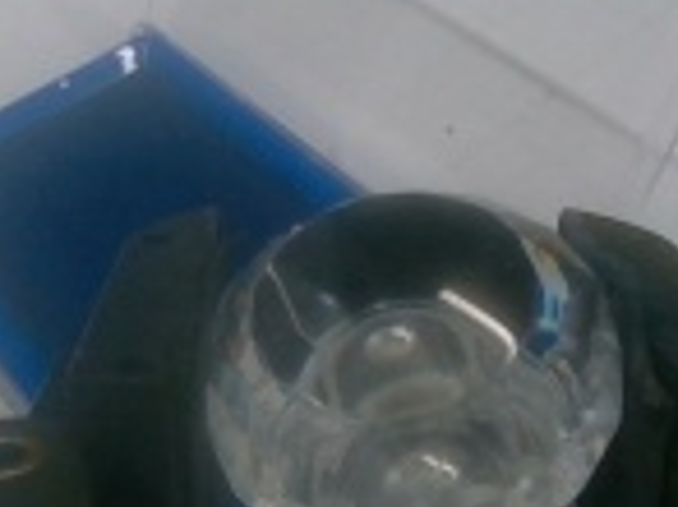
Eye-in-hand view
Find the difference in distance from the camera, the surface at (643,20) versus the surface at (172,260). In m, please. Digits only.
0.08

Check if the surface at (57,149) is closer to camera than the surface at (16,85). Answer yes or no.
Yes.

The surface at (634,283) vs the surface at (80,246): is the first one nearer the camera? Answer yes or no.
Yes.

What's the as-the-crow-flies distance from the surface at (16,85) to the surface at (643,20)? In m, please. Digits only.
0.17

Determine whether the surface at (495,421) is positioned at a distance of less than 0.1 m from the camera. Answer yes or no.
Yes.

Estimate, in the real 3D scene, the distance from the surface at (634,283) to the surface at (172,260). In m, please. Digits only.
0.04

